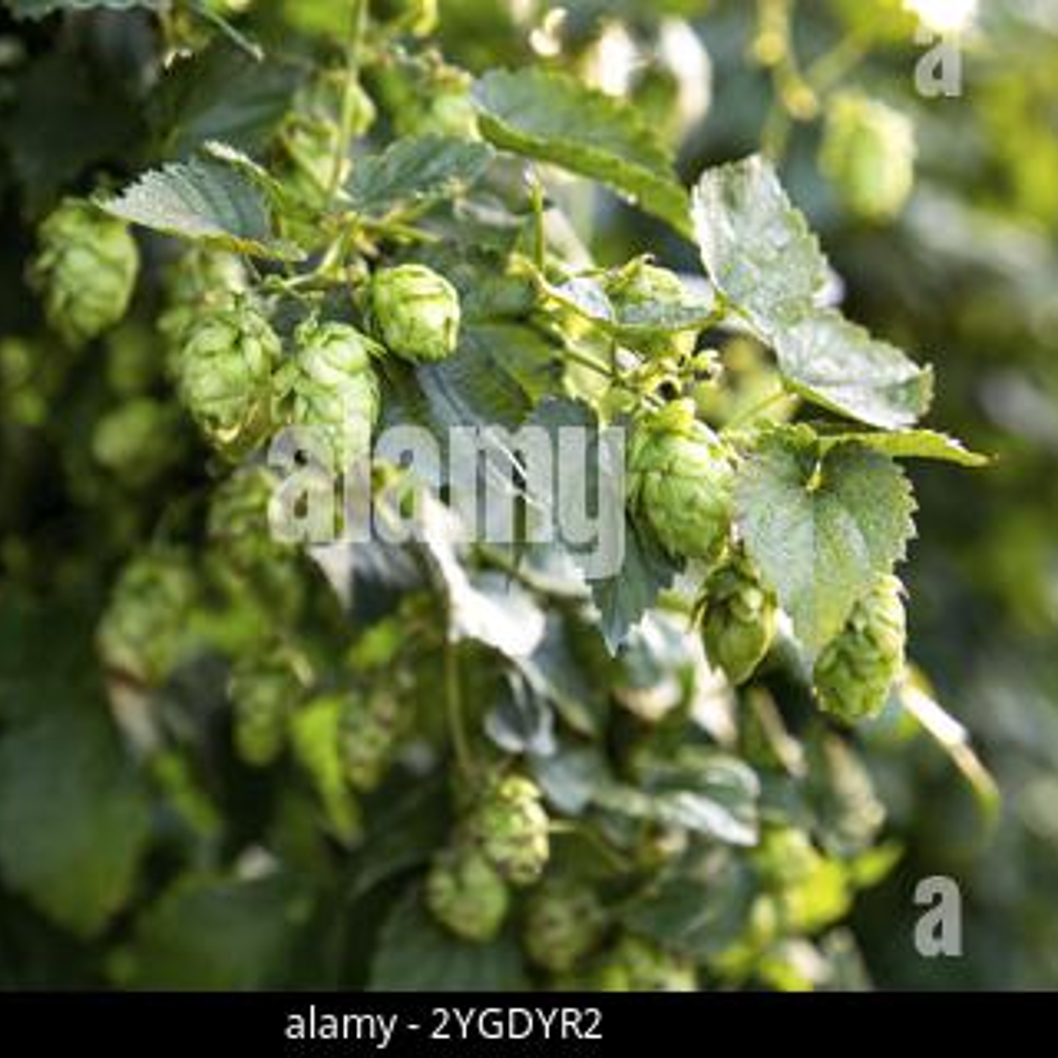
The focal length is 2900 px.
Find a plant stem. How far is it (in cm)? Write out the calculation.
Position in the image: (457, 712)
Opposite edges: (447, 643), (467, 778)
Span in pixels = √((467 − 447)² + (778 − 643)²) = 136 px
Actual span ≈ 3.7 cm
Distance from the camera = focal length × actual span / span in pixels = 2900 × 3.7 / 136 = 78.9 cm
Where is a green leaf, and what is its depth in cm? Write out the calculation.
Position in the image: (64, 814)
Opposite edges: (51, 709), (84, 934)
Span in pixels = √((84 − 51)² + (934 − 709)²) = 227 px
Actual span ≈ 7.1 cm
Distance from the camera = focal length × actual span / span in pixels = 2900 × 7.1 / 227 = 90.7 cm
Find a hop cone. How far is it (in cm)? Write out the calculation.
Position in the image: (682, 481)
Opposite edges: (662, 408), (702, 560)
Span in pixels = √((702 − 662)² + (560 − 408)²) = 157 px
Actual span ≈ 3.6 cm
Distance from the camera = focal length × actual span / span in pixels = 2900 × 3.6 / 157 = 66.5 cm
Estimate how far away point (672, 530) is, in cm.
66.6
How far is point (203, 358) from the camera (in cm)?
65.3
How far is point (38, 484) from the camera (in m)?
0.997
